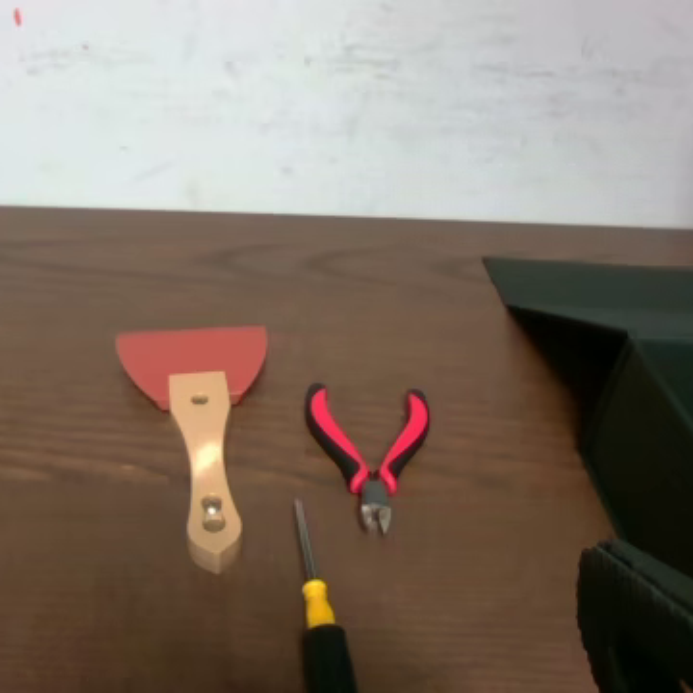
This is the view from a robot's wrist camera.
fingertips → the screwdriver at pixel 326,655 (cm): 16.8
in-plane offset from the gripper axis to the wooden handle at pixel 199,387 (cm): left by 4.6, down by 11.0
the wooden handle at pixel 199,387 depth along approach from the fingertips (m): 0.248
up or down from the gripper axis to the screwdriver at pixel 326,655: down
